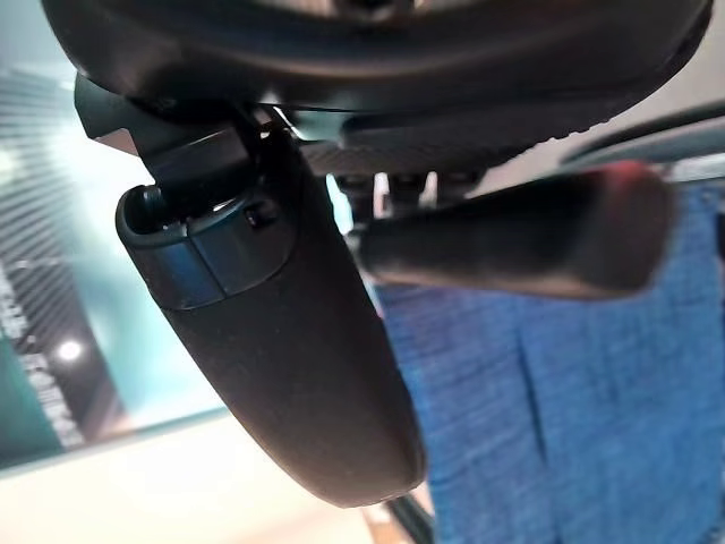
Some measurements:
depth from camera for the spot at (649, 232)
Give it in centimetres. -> ~8.0 centimetres
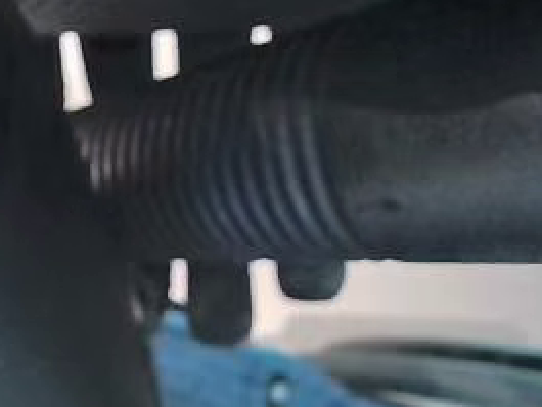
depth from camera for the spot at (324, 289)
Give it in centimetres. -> ~14.3 centimetres
